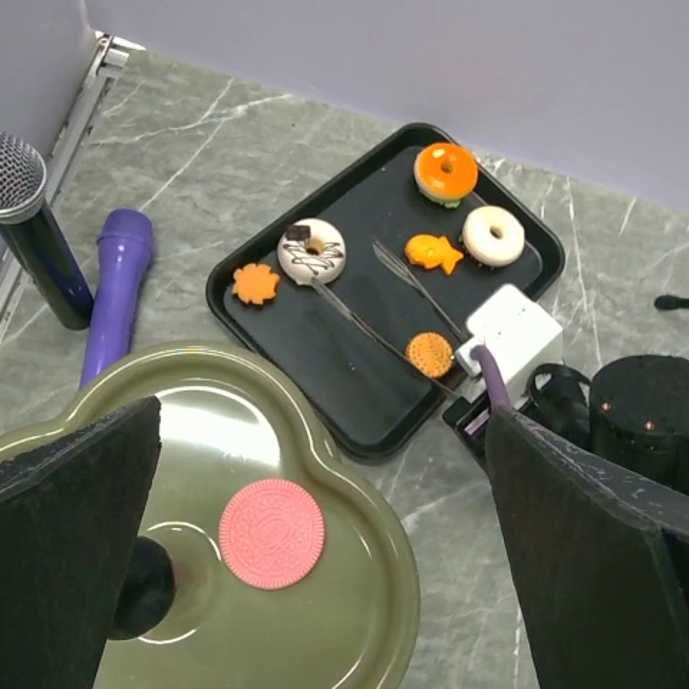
Prompt: Tell me if the pink biscuit seen at (272, 533) would slide into a 0.072 m opening without touching the sides. True or false?
Response: true

Prompt: Determine the physical width of the little orange flower cookie seen at (256, 282). Give it in m. Roughly is fine.
Response: The little orange flower cookie seen at (256, 282) measures 0.04 m across.

Prompt: To pick up the orange-iced donut seen at (447, 172), how wide is it across (m)? Roughly is fine.
Response: The real width of the orange-iced donut seen at (447, 172) is roughly 0.07 m.

Prompt: Estimate how far from the lens the pink biscuit seen at (272, 533) is. Give it in m. Roughly is fine.
Response: By my estimate, the pink biscuit seen at (272, 533) is 0.24 m from the camera.

Prompt: Could you figure out which of the chocolate-drizzled donut seen at (313, 254) and the olive-green tiered stand seen at (346, 490) is farther away?
Response: Between the chocolate-drizzled donut seen at (313, 254) and the olive-green tiered stand seen at (346, 490), the more distant from the lens is the chocolate-drizzled donut.

